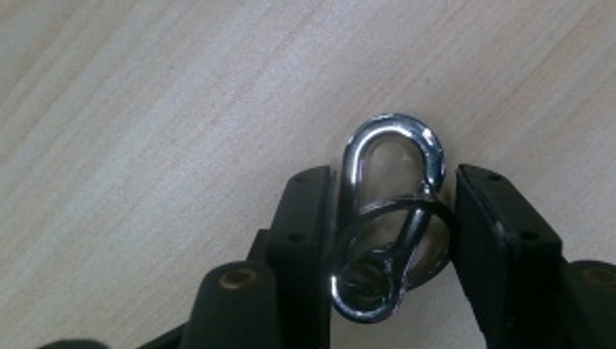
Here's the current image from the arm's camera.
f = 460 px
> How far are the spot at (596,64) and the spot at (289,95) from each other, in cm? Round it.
7 centimeters.
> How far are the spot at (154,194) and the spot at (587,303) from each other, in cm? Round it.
9 centimeters.
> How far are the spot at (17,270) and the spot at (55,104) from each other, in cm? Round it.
4 centimeters.
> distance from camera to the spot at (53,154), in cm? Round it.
12 centimeters.
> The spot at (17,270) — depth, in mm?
120 millimeters.
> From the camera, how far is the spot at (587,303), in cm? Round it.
6 centimeters.
